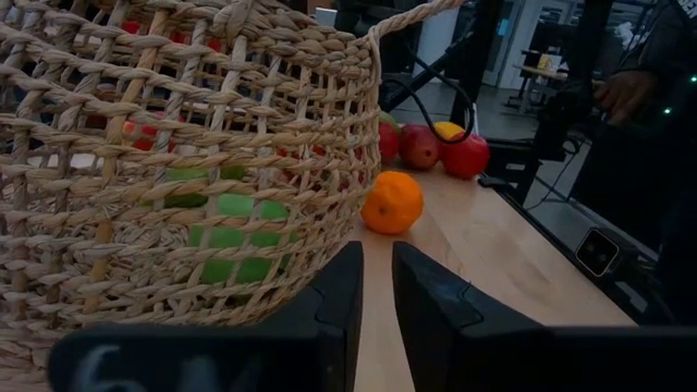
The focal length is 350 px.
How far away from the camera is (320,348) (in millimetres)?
35

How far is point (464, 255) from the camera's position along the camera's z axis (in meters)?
0.410

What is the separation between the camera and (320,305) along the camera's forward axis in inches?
2.60

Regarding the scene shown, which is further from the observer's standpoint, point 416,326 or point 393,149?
point 393,149

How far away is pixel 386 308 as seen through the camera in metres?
0.317

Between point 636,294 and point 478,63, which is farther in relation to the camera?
point 478,63

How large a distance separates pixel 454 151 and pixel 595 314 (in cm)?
34.2

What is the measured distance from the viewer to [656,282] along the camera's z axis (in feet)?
1.107

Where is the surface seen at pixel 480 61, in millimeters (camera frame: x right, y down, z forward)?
(270, -289, 732)

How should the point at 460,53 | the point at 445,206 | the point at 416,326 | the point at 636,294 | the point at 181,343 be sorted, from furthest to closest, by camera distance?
the point at 460,53, the point at 445,206, the point at 636,294, the point at 416,326, the point at 181,343

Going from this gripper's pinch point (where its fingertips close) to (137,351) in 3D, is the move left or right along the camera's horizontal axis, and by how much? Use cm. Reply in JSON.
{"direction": "left", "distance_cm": 3.1}

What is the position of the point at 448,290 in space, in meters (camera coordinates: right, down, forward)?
(0.020, 0.019, 0.073)

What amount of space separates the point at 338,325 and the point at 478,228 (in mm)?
447

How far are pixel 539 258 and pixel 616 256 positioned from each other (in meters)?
0.079

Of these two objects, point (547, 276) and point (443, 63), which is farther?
point (443, 63)

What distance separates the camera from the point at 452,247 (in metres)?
0.421

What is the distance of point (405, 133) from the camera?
64.5cm

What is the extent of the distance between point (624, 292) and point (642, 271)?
2.6cm

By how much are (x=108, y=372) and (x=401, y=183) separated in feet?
1.264

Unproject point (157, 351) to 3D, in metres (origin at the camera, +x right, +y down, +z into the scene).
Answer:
(-0.019, 0.014, 0.033)

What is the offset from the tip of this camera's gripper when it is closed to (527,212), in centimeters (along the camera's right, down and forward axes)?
(25.3, 0.0, 41.4)

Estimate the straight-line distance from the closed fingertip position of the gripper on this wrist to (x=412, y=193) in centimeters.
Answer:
30.6

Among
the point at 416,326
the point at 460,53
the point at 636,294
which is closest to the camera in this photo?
the point at 416,326

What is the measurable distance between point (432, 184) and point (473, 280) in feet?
0.802

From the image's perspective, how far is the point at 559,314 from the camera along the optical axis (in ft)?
1.099

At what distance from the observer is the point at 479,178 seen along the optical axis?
63.3 cm

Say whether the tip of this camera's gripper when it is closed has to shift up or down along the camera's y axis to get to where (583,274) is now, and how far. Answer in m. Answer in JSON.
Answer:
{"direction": "down", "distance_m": 0.066}
